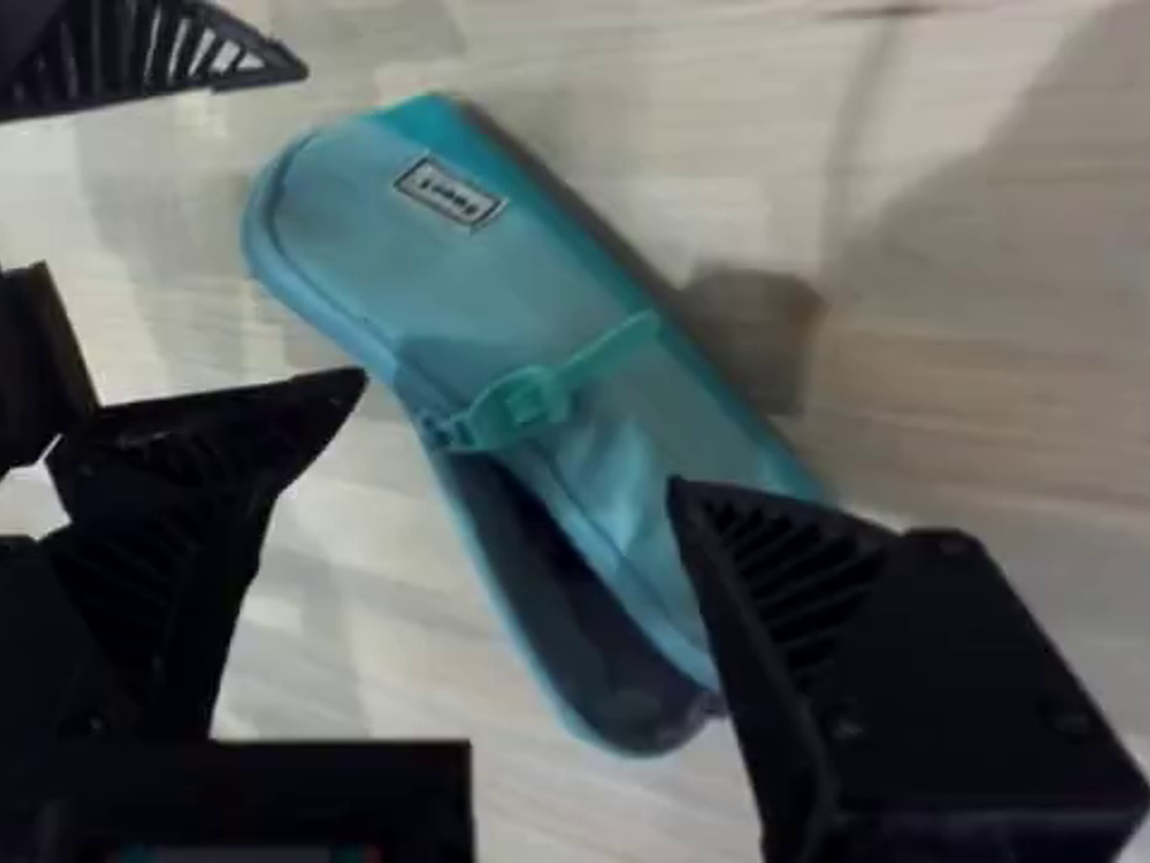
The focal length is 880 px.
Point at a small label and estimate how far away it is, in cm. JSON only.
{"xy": [427, 183], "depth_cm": 28.5}
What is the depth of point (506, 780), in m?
0.414
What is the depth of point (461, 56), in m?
0.308
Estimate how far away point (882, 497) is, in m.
0.281
